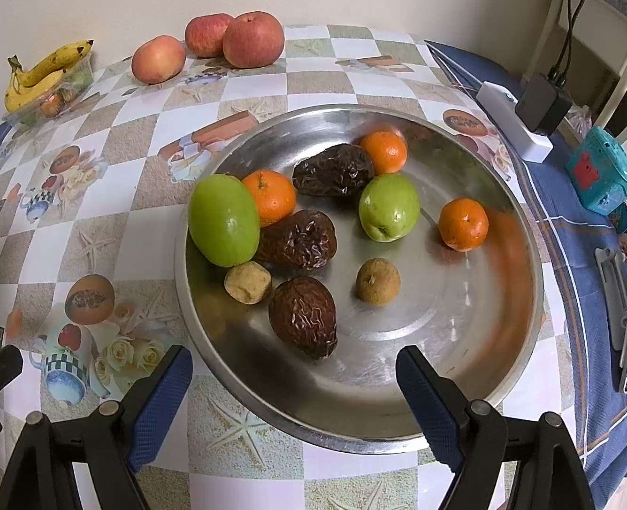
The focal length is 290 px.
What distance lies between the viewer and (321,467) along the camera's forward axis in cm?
12.7

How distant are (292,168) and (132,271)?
0.462 ft

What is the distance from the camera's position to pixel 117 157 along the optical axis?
0.740 ft

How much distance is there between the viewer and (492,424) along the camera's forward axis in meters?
0.060

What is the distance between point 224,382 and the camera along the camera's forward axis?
11.7cm

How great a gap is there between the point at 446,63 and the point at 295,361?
1.477ft

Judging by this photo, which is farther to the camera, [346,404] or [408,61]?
[408,61]

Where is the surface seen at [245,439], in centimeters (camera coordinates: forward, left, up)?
(13.2, 3.6, -10.1)

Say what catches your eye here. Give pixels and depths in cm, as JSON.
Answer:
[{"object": "steel plate", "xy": [471, 372], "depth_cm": 14.4}]

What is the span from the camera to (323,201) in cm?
20.4

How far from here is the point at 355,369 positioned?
154mm

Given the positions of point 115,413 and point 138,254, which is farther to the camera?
point 138,254

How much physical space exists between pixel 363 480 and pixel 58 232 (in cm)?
30.9

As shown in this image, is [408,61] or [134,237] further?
[408,61]

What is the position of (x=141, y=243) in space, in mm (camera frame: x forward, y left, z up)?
(185, 126, 10)

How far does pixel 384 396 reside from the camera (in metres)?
0.145

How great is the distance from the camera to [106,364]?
0.143 meters

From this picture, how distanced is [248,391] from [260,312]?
5.5cm
